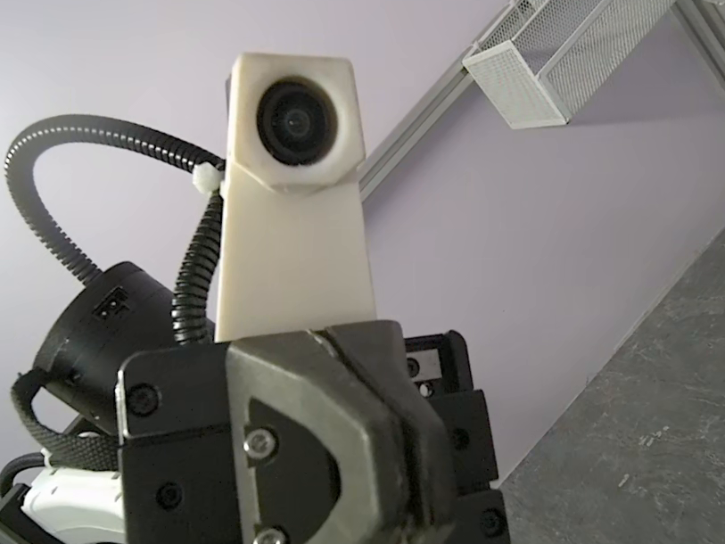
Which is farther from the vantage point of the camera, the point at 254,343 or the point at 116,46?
the point at 116,46

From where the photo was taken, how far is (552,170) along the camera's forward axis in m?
0.781

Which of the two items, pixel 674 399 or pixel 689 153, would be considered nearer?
pixel 674 399

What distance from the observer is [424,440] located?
0.294 ft

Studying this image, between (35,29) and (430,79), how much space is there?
43.8 cm

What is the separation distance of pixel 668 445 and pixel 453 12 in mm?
533

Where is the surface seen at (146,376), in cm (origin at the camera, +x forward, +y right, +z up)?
(15.4, -5.3, -2.5)

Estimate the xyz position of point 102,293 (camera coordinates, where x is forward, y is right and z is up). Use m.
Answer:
(0.240, -0.097, -0.008)

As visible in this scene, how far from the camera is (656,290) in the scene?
80.4 cm

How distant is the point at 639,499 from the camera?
568 millimetres

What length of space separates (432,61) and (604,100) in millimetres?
237

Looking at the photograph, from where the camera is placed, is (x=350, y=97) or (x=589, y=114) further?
(x=589, y=114)

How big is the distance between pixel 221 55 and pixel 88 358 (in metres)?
0.563

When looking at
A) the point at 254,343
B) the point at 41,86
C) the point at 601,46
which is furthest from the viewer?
the point at 41,86

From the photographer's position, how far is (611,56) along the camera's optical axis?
2.045ft

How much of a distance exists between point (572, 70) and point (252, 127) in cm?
53.9

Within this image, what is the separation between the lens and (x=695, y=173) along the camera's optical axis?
805 millimetres

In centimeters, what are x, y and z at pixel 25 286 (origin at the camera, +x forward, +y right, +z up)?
(72.8, -37.8, -1.8)

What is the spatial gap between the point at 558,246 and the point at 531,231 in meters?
0.043

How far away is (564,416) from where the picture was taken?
0.754 metres

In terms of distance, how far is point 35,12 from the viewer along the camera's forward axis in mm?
703

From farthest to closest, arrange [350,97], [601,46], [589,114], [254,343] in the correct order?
[589,114], [601,46], [350,97], [254,343]

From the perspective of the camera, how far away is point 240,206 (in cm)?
16.9
